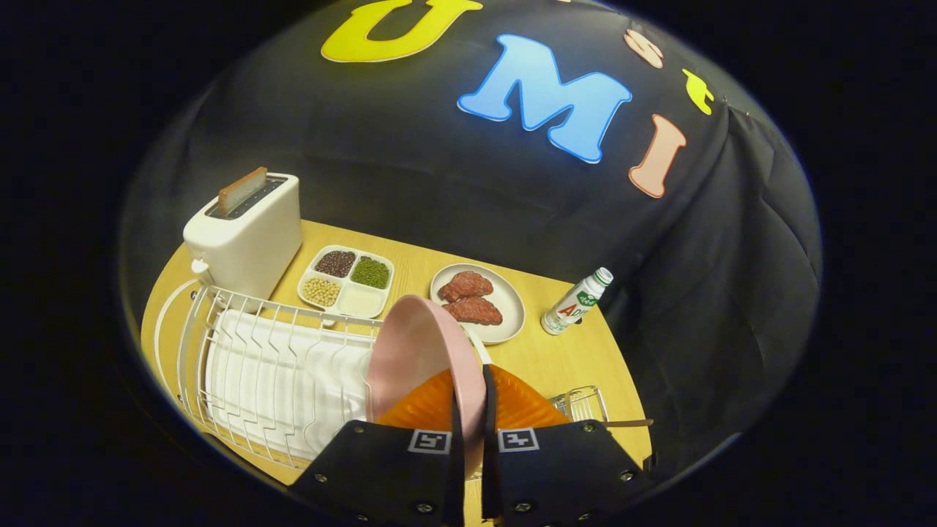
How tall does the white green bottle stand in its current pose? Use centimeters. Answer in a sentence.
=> As it sits, the white green bottle is 19.6 cm tall.
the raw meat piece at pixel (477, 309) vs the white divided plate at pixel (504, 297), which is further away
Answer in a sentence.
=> Of the raw meat piece at pixel (477, 309) and the white divided plate at pixel (504, 297), the one farther from the camera is the white divided plate.
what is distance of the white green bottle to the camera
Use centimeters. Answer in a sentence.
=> From the look of it, the white green bottle is 42.8 cm from the camera.
